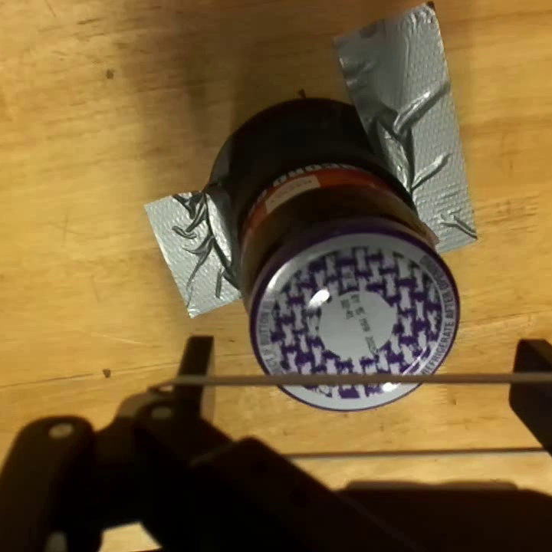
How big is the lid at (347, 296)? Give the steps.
Real size ≈ 5.8 cm
Edges: (253, 296), (458, 296)
Size in pixels = 458 − 253 = 205 px
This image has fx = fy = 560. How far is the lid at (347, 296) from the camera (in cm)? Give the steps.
Depth = focal length × real size ÷ size in pixels = 560 × 5.8 ÷ 205 = 15.8 cm
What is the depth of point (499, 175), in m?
0.289
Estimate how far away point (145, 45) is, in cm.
25.8
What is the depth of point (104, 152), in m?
0.279
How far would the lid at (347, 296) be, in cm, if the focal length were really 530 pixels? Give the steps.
Depth = focal length × real size ÷ size in pixels = 530 × 5.8 ÷ 205 = 15.0 cm
